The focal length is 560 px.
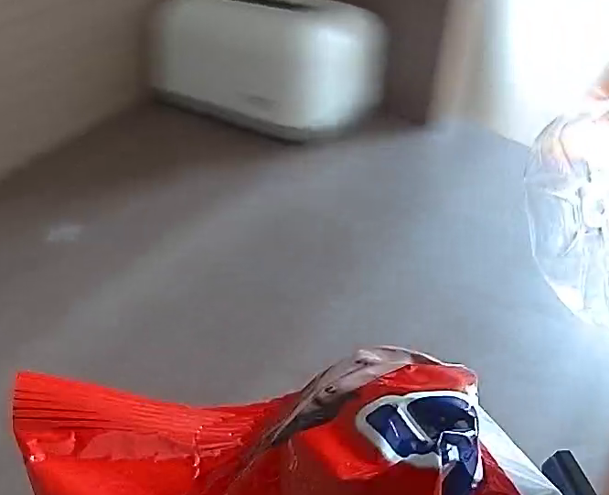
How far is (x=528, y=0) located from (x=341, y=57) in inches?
16.20

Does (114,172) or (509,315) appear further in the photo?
(114,172)

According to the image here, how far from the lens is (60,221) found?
352 millimetres

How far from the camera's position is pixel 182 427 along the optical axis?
0.084 m

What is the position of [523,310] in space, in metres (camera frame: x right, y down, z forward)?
(0.120, 0.033, 0.292)

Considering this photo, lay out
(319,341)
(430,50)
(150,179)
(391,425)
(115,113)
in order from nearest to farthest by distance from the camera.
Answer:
1. (391,425)
2. (319,341)
3. (150,179)
4. (430,50)
5. (115,113)

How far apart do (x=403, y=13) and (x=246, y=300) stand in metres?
0.276

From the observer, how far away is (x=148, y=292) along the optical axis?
0.299 meters

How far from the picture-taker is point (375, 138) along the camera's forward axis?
44.2cm

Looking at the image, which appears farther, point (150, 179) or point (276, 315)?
point (150, 179)

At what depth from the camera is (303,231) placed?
0.343 metres

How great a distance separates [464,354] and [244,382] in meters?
0.109

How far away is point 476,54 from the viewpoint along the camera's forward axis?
639mm

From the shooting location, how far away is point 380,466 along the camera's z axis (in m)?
0.060

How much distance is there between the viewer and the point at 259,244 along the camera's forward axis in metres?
0.333

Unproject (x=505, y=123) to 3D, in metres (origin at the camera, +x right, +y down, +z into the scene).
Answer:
(0.261, -0.172, 0.706)

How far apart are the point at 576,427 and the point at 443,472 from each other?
0.677 ft

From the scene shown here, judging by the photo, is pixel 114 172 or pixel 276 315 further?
pixel 114 172

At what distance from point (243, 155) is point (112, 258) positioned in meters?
0.137

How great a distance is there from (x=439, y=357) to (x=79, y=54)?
1.180 feet

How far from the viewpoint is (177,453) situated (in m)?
0.079

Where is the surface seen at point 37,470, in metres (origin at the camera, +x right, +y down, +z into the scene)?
(-0.042, 0.032, 0.075)

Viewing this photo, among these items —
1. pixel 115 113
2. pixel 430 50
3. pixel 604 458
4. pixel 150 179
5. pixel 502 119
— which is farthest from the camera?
pixel 502 119
